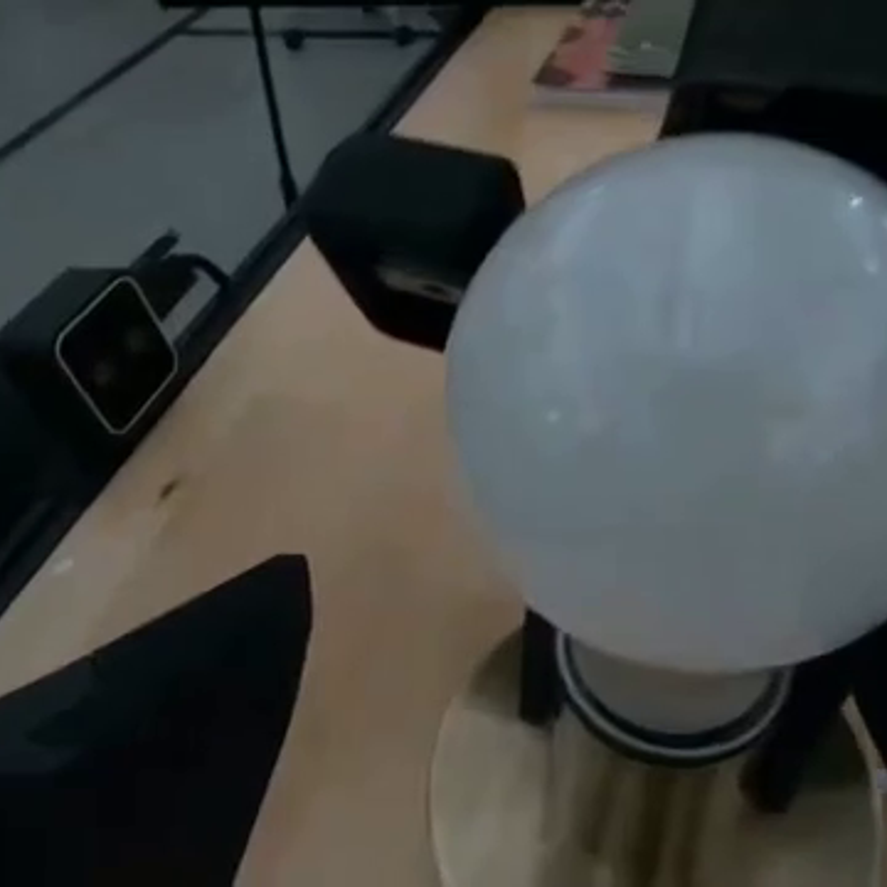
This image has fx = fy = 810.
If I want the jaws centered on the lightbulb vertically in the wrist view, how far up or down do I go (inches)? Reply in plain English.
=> In the end effector frame, the vertical misalignment between the approach axis and the lightbulb is 1.5in up.
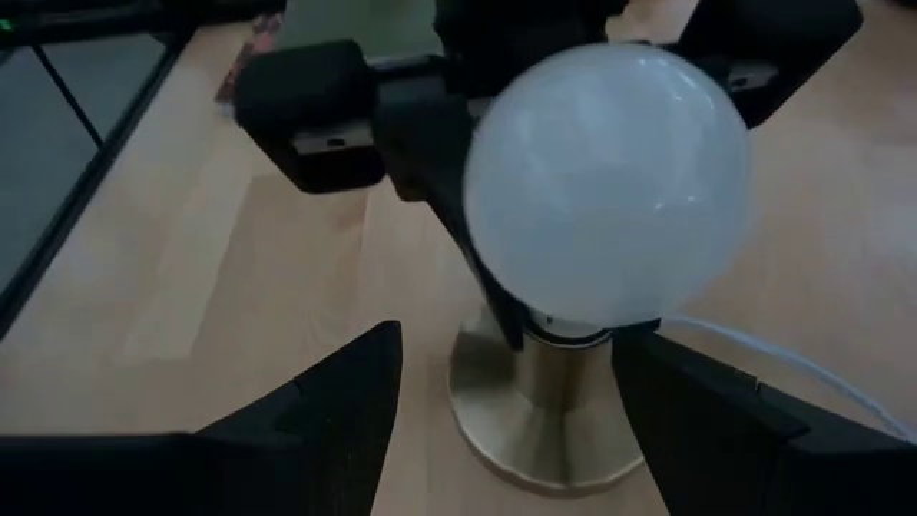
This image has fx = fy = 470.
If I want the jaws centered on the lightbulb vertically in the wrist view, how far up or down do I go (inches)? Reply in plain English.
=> In the end effector frame, the vertical misalignment between the approach axis and the lightbulb is 1.6in up.
